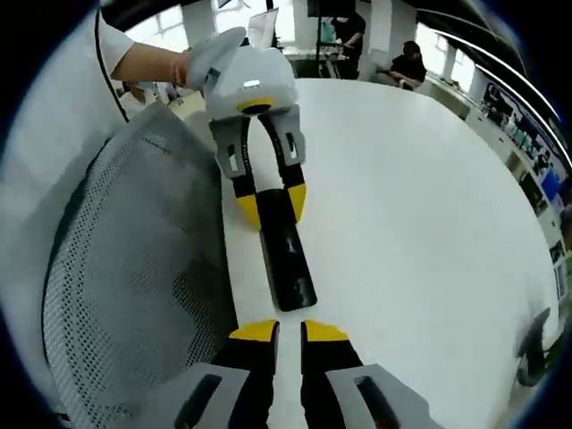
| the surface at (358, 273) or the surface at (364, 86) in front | The surface at (358, 273). |
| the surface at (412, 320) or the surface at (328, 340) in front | The surface at (328, 340). |
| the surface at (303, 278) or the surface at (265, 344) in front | The surface at (265, 344). |
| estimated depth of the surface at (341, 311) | 0.175 meters. |
